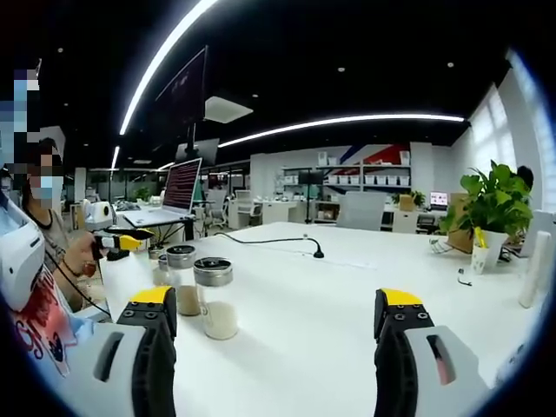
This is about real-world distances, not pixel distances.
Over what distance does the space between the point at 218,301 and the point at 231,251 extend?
1.535 feet

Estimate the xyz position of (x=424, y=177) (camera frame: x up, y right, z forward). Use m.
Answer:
(0.804, 3.887, 3.610)

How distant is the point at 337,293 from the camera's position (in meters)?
0.370

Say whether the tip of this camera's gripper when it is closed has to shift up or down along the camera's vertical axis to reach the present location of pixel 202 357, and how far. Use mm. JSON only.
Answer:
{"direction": "down", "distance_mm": 152}

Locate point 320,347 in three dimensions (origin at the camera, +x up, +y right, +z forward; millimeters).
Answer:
(-206, 65, 209)

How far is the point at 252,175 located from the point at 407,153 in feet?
15.931

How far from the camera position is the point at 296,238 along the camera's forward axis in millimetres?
826

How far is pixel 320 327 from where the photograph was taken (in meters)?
0.259

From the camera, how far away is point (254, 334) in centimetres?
24.1

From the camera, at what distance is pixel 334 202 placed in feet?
17.064

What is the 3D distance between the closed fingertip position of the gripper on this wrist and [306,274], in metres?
0.378

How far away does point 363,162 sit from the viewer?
472.9 cm

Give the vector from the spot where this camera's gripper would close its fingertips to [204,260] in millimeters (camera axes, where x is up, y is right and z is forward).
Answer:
(-21, -116, 120)

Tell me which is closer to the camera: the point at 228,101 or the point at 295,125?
the point at 228,101

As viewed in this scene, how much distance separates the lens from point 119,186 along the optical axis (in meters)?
3.864

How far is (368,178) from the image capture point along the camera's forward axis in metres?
4.586

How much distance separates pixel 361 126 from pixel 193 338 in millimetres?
5323

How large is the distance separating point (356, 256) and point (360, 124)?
4.774m

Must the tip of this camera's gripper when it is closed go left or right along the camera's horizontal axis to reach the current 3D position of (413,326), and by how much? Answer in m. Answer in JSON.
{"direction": "right", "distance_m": 0.050}

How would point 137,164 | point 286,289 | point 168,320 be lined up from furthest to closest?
point 137,164 > point 286,289 > point 168,320

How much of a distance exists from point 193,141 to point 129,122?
12.412ft

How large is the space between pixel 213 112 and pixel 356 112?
295.7 centimetres

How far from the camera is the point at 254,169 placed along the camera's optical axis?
239.25 inches

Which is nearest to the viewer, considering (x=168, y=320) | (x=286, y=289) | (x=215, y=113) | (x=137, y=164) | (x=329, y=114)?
(x=168, y=320)

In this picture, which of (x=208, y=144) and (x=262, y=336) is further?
(x=208, y=144)

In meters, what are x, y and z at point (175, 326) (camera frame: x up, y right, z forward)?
(-0.070, -0.060, 0.080)

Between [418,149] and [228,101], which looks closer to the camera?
[228,101]
